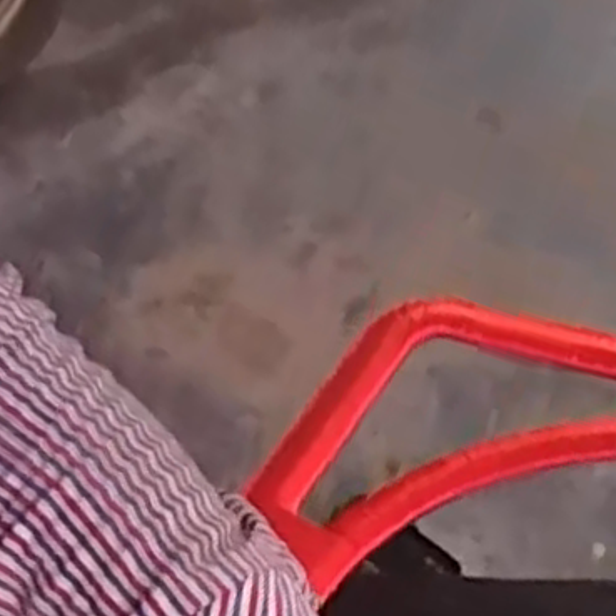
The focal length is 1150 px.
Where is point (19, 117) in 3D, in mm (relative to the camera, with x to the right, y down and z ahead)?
(-335, -220, 1343)

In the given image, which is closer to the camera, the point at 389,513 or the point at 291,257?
the point at 389,513

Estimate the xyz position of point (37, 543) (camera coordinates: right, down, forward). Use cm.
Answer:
(-7.4, 6.5, 31.5)

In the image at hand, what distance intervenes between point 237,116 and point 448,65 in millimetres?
288

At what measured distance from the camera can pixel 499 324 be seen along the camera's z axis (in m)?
0.461

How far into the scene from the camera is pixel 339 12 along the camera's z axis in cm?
152.9

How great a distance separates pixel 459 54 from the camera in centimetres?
140.7

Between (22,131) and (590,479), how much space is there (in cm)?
77.9

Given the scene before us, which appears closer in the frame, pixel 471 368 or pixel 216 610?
pixel 216 610

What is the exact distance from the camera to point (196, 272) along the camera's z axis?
1100 millimetres

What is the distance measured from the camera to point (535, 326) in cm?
45.3

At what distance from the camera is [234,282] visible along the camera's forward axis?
108.8 centimetres

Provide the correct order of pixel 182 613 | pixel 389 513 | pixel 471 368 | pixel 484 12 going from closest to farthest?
pixel 182 613 → pixel 389 513 → pixel 471 368 → pixel 484 12

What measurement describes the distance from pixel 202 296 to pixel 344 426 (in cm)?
67.0

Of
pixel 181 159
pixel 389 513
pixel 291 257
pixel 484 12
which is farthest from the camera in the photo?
pixel 484 12

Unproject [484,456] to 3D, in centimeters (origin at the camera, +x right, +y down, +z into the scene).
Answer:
(6.2, 5.2, 40.6)

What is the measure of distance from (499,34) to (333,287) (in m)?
0.468

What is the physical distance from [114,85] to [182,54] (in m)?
0.086

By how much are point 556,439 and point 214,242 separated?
77.9 cm

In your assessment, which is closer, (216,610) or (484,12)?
(216,610)

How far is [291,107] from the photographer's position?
1321 mm

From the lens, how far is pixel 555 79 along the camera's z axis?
1.337 meters

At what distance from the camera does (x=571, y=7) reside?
132.3 centimetres
